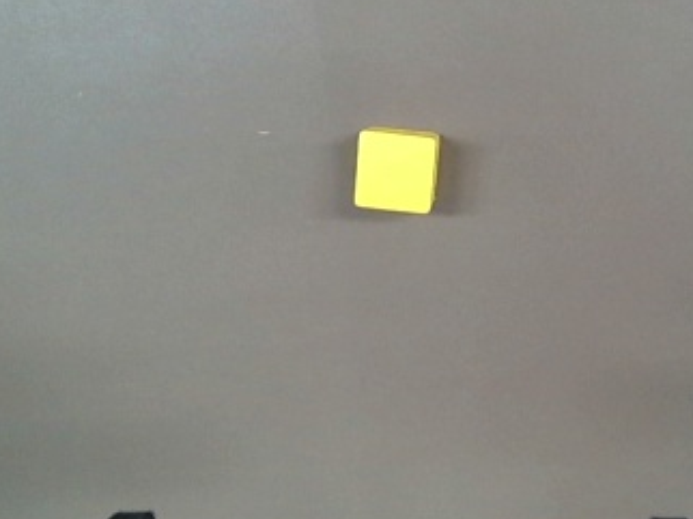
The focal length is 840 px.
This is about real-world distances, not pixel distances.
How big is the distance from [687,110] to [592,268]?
127mm

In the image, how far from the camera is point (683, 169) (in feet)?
1.805

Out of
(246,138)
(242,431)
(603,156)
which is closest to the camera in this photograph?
(603,156)

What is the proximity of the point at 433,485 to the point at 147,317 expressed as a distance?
0.810 ft

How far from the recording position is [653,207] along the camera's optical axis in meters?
0.559

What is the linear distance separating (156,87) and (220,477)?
0.965 ft

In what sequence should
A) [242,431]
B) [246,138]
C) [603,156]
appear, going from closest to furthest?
[603,156]
[246,138]
[242,431]

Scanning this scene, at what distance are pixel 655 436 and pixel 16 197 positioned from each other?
497 mm

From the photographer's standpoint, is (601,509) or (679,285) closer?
(679,285)

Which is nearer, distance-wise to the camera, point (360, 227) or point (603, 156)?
point (603, 156)

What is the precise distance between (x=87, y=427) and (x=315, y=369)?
18.3 cm

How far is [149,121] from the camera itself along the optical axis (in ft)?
1.991

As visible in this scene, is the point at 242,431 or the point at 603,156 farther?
the point at 242,431

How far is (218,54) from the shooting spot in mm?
588

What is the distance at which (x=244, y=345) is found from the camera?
0.632 meters

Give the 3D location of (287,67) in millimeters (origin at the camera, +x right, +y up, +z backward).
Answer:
(-39, 132, -582)

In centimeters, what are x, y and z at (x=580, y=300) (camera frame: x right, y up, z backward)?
(16.8, -2.9, -58.2)

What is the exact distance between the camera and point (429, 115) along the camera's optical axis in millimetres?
572

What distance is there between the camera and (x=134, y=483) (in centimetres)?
67.2

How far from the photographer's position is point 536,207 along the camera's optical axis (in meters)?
0.574

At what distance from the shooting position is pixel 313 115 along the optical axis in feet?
1.923

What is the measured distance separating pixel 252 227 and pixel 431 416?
0.191 m

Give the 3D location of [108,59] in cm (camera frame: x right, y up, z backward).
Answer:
(-16.3, 13.9, -60.2)
